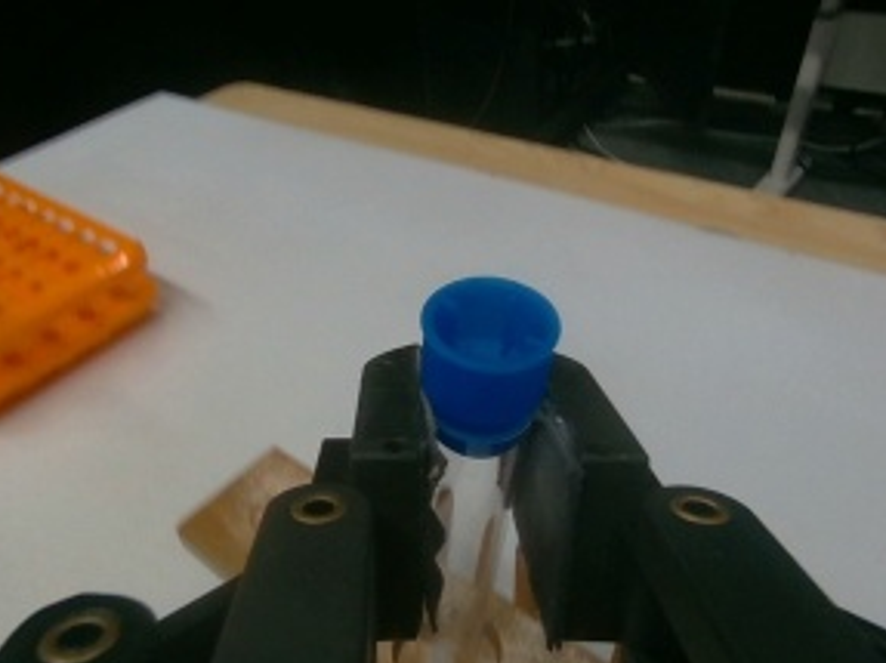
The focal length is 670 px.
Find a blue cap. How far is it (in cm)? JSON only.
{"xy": [489, 414], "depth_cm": 8.1}
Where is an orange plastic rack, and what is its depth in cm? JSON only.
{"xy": [38, 285], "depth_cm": 34.2}
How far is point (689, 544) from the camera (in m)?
0.063
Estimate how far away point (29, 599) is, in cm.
25.8
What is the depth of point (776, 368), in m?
0.311
